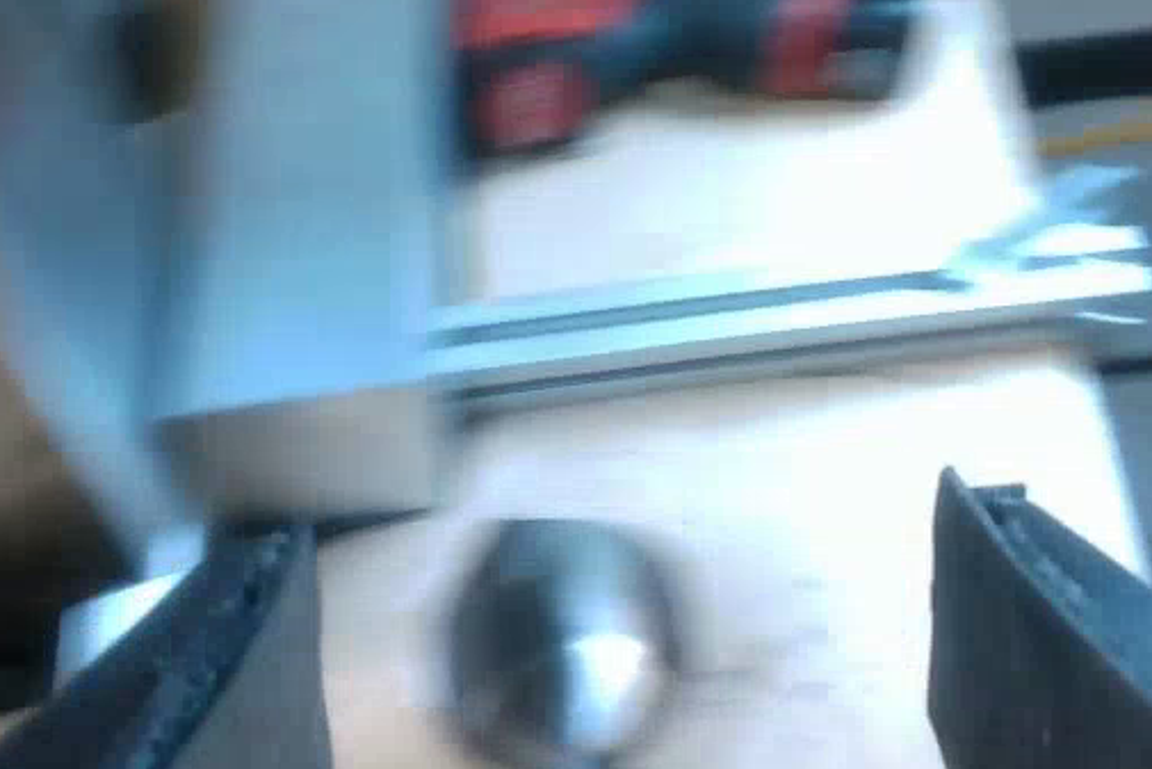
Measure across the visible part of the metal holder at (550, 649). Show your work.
Actual size ≈ 5.7 cm
Edges: (451, 681), (672, 689)
Apparent size = √((672 − 451)² + (689 − 681)²) = 221 px
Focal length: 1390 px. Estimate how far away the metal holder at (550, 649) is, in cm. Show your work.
Depth = focal length × actual size ÷ apparent size = 1390 × 5.7 ÷ 221 = 35.9 cm
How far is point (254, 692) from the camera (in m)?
0.097
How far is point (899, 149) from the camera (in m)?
0.558
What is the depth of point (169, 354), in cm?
44.9
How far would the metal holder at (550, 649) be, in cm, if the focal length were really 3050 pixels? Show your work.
Depth = focal length × actual size ÷ apparent size = 3050 × 5.7 ÷ 221 = 78.7 cm
